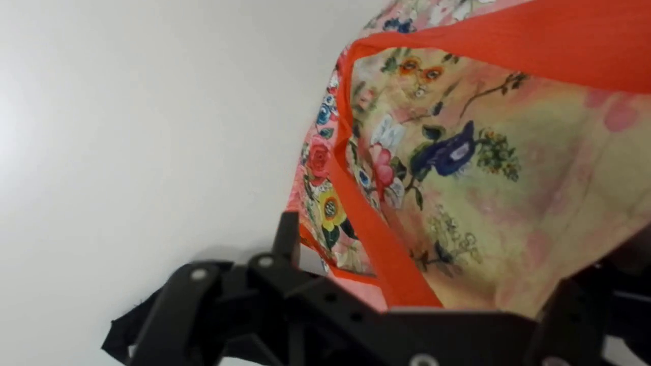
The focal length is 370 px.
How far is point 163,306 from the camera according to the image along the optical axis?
95 millimetres

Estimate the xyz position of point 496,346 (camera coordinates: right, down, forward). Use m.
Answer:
(0.038, 0.037, 0.084)

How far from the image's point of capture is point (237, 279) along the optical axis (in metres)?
0.115

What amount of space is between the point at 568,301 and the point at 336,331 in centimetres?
5.7

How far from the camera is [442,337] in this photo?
0.087 metres

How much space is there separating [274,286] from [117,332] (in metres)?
0.530

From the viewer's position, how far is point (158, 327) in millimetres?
88

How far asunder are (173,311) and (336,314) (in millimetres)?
41

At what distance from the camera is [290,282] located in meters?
0.103

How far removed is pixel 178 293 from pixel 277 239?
0.041m

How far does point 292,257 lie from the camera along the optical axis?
12.8cm

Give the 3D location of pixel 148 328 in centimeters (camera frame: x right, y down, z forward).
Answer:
(-4.2, 3.4, 8.8)

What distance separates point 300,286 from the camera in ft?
0.320

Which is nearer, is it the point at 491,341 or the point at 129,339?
the point at 491,341

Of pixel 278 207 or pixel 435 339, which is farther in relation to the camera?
pixel 278 207

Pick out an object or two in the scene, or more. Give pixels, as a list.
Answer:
- strap (376, 238)

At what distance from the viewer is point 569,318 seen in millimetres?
84
